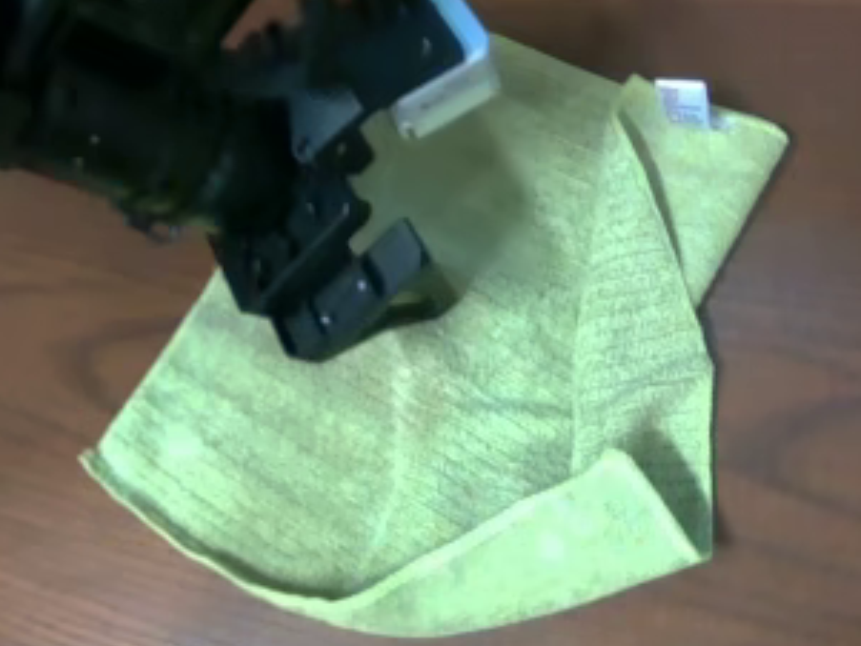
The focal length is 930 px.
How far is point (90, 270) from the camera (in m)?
0.511
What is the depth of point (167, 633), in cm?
43.4
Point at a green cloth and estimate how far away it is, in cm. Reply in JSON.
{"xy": [450, 481], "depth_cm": 40.5}
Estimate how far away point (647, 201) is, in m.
0.410
